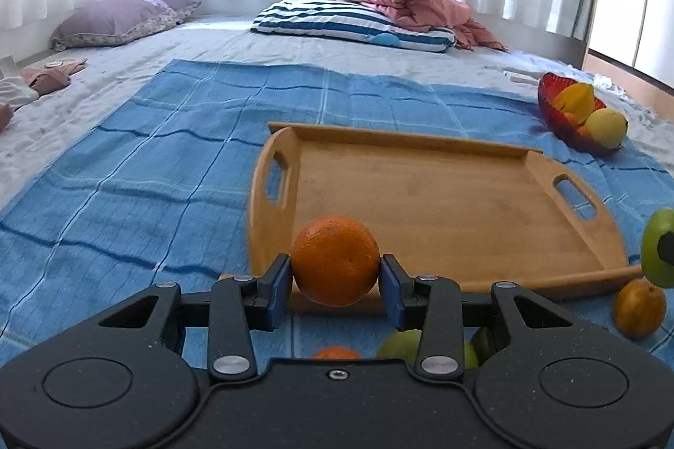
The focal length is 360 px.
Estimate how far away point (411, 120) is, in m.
0.540
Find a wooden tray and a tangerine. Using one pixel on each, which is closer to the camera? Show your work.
Wooden tray: pixel (477, 214), depth ≈ 33.7 cm
Tangerine: pixel (335, 253), depth ≈ 13.8 cm
Compare the depths: 13.8 < 33.7
Closer: tangerine
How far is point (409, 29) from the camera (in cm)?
113.4
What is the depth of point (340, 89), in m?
0.628
